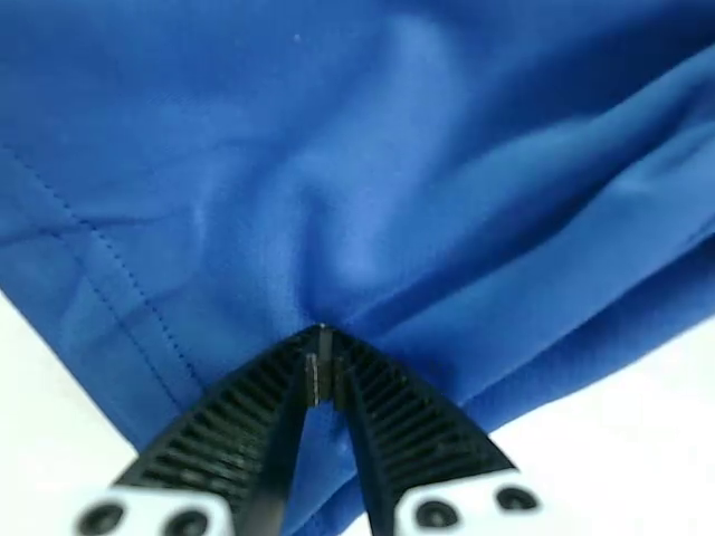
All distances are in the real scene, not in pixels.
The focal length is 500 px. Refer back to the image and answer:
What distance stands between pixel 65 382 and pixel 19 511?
49 mm

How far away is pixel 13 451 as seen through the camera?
13.6cm

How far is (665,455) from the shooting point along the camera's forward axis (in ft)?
0.43

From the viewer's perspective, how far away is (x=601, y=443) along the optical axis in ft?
0.42

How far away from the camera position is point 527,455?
132 mm

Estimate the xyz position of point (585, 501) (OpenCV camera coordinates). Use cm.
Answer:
(6.2, 6.3, 13.6)

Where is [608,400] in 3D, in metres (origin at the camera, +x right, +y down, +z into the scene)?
(0.062, 0.033, 0.125)

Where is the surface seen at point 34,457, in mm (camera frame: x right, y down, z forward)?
(-88, 52, 138)

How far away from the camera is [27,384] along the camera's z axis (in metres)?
0.13

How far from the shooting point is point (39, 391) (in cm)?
13.1

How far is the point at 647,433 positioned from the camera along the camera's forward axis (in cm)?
12.8

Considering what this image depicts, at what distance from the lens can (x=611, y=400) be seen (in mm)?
125

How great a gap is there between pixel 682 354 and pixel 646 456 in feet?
0.10

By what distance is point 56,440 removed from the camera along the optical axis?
136 mm
